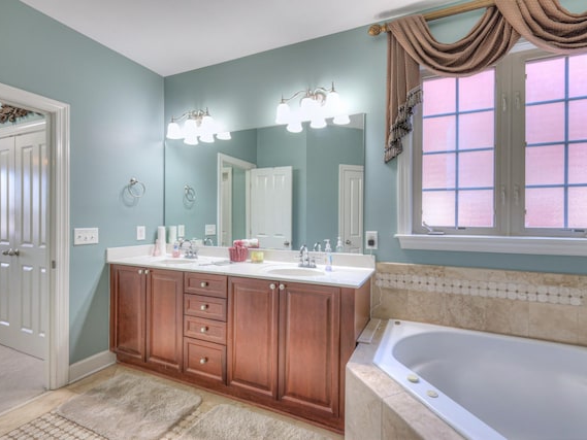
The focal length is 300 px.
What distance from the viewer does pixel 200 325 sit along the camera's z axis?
2.10 meters

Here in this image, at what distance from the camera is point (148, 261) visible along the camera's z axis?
2.51 m

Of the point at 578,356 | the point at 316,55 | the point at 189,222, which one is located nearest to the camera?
the point at 578,356

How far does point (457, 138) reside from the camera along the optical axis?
6.48 ft

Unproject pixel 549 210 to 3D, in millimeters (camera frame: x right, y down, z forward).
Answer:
(1557, -56, 1745)

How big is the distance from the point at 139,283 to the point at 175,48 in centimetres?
193

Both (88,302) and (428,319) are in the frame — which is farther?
(88,302)

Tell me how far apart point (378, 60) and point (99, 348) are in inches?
122

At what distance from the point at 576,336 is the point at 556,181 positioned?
90 cm

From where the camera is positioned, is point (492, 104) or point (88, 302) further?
point (88, 302)

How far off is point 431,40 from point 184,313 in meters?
2.49

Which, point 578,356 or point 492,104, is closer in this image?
point 578,356

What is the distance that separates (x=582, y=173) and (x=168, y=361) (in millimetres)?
2989

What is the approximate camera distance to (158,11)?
205 cm

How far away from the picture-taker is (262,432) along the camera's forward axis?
1.70m

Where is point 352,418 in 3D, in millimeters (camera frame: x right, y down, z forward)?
(291, 975, 1449)

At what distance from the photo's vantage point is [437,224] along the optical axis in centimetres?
203

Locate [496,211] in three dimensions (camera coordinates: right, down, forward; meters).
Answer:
(1.30, -0.05, 1.85)

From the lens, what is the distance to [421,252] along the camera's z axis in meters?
2.00

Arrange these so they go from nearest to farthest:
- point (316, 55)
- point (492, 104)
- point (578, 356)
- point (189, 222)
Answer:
point (578, 356) → point (492, 104) → point (316, 55) → point (189, 222)

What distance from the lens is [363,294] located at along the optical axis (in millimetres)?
1872

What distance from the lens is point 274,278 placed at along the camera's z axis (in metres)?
1.84

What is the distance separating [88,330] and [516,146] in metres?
3.32
